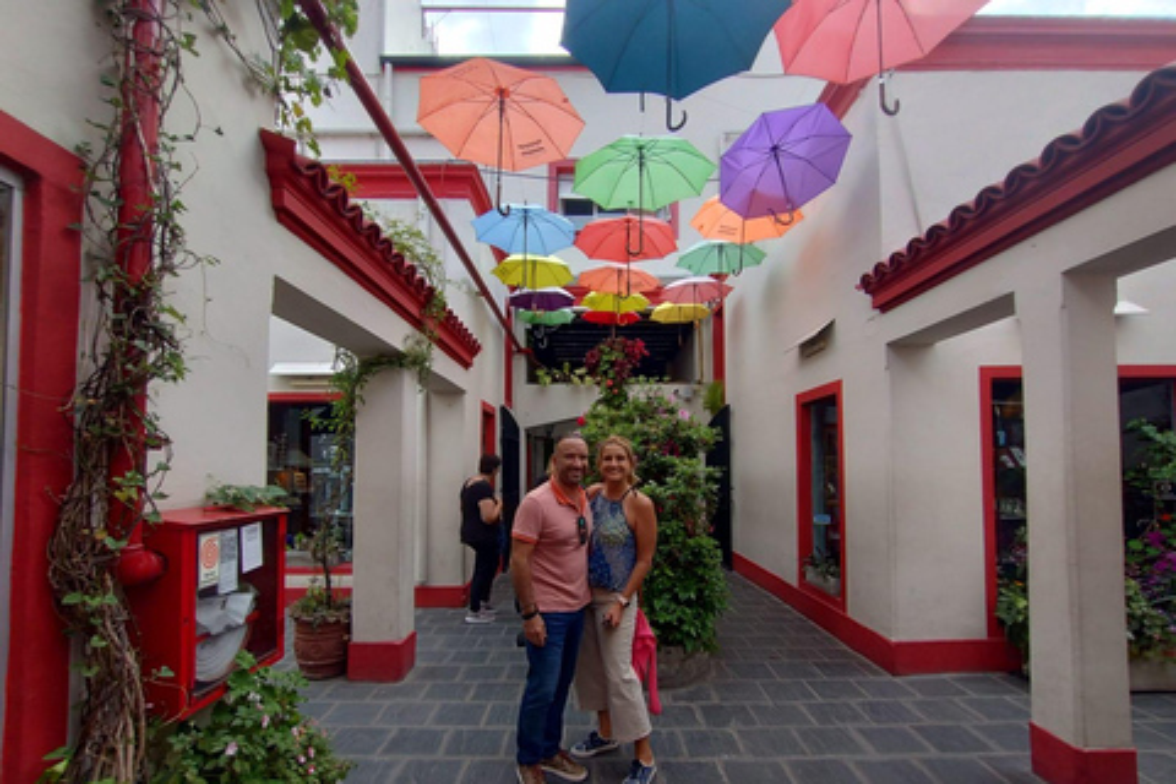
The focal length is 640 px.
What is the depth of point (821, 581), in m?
6.504
